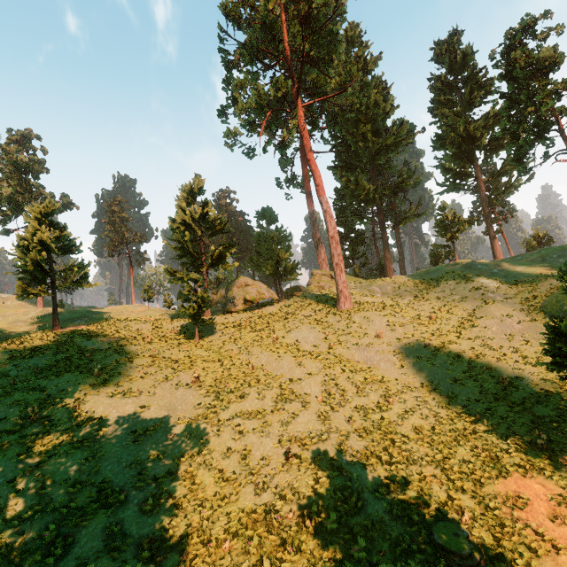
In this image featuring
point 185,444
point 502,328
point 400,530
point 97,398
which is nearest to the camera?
point 400,530

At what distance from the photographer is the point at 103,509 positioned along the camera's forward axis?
1064 centimetres

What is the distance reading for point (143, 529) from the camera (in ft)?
34.1

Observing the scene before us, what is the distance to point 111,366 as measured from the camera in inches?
777

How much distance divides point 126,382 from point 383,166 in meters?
57.1

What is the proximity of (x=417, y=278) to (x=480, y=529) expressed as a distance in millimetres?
29888

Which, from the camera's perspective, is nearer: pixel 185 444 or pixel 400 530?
pixel 400 530

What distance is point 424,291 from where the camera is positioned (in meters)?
31.6

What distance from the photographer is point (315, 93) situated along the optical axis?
3319cm

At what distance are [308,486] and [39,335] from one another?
96.9 ft

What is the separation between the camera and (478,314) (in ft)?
82.1

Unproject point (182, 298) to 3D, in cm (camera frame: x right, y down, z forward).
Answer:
(-932, 135, 2627)

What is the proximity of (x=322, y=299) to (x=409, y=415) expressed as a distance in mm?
18864

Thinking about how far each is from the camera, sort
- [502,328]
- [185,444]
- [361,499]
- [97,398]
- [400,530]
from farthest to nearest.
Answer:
[502,328]
[97,398]
[185,444]
[361,499]
[400,530]

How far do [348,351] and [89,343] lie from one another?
21.7 meters

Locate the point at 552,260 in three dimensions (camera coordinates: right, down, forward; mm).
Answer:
(30854, -2592, 32531)

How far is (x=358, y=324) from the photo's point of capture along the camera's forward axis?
25.8 meters

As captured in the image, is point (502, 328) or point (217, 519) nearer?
point (217, 519)

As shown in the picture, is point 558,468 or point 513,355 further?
point 513,355

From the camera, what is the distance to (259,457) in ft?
44.6

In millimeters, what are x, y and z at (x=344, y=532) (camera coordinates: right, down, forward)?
(2271, 9300, 10609)

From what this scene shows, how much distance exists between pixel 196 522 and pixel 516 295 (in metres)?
31.2

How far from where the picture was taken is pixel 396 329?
24.8 m
